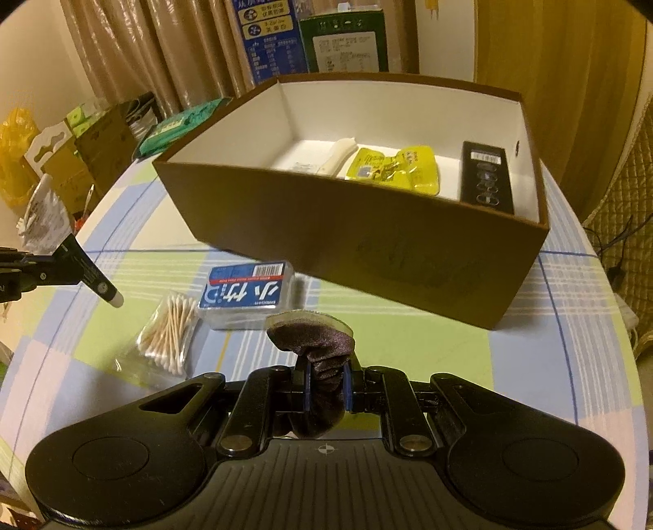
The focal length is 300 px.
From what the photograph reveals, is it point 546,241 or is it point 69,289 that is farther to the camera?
point 69,289

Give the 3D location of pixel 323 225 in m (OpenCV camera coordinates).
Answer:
(-0.002, -0.040, 0.216)

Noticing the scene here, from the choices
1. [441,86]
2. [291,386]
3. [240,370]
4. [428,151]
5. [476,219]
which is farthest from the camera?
[428,151]

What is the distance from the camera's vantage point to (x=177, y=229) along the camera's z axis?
373 millimetres

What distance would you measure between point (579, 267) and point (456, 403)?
11.40 inches

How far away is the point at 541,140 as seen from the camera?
1.802ft

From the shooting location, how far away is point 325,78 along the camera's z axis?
34.7cm

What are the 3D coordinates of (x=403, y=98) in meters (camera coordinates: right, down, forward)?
(0.097, -0.231, 0.325)

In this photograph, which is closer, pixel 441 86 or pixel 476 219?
pixel 476 219

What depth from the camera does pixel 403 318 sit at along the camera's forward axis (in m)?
0.245

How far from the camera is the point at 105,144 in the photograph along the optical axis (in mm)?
937

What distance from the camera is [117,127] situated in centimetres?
99.9

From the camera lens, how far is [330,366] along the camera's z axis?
118 millimetres

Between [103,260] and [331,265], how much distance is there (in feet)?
1.169

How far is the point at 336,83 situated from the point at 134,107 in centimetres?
136.2

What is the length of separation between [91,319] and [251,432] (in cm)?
37.1

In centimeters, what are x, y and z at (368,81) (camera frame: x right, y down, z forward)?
(5.4, -25.5, 32.7)

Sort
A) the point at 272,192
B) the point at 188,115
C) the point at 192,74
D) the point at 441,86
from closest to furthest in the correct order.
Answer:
1. the point at 272,192
2. the point at 441,86
3. the point at 188,115
4. the point at 192,74

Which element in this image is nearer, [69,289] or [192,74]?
[69,289]

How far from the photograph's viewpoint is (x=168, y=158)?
0.890ft

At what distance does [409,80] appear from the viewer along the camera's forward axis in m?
0.302

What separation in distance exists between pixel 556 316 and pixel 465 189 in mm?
142

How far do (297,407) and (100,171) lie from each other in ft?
4.330
